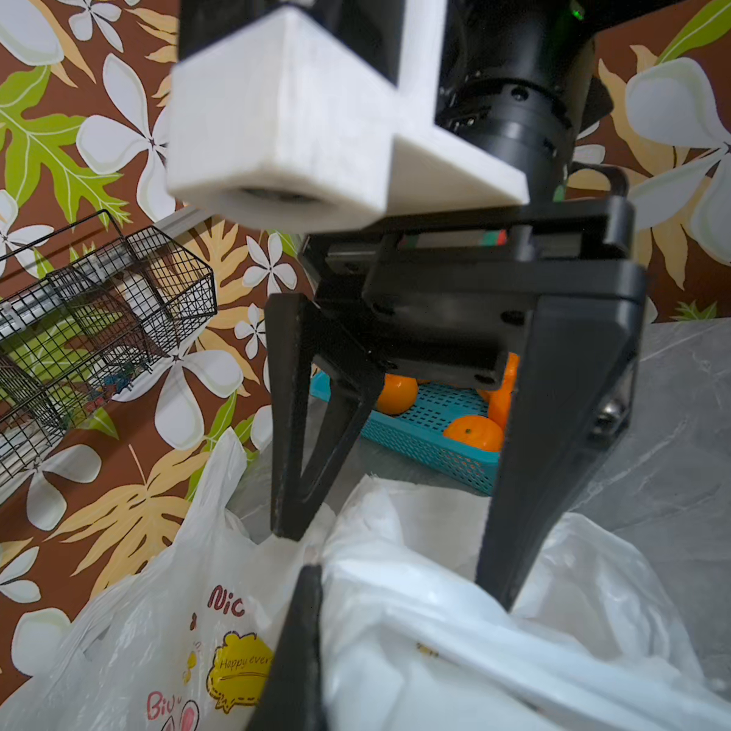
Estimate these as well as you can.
Q: Would cropping away the right half of the photo leave the part of the plastic bag at (161, 661) in it?
A: yes
Q: When adding a border on one side to centre the plastic bag at (161, 661), which side is left without a border, right or left?
A: right
